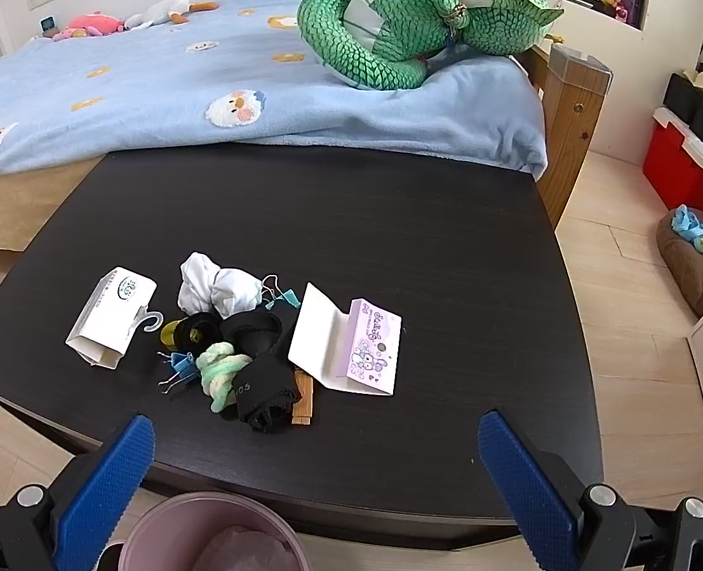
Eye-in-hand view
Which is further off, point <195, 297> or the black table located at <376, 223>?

the black table located at <376, 223>

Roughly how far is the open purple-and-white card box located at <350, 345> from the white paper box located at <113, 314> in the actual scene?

0.167 m

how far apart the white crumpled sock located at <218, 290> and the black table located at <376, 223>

0.164 m

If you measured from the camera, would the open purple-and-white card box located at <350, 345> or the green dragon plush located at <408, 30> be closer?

the open purple-and-white card box

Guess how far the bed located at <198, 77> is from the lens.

0.595 m

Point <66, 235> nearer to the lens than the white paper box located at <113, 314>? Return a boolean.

false

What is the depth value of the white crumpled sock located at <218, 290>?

0.269 m

